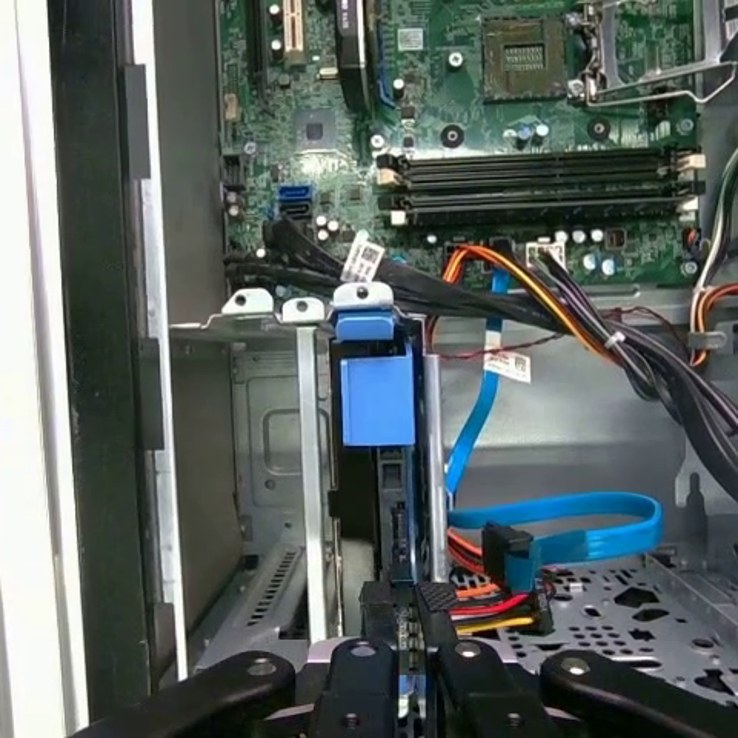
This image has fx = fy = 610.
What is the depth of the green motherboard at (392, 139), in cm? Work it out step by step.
Physical size ~ 24.3 cm
Edges: (223, 138), (695, 143)
Apparent size = sqrt((695 - 223)**2 + (143 - 138)**2) = 472 px
Distance from the camera = focal length * physical size / apparent size = 610 * 24.3 / 472 = 31.4 cm
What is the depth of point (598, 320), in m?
0.260
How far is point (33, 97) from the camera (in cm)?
34.4
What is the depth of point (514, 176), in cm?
30.7
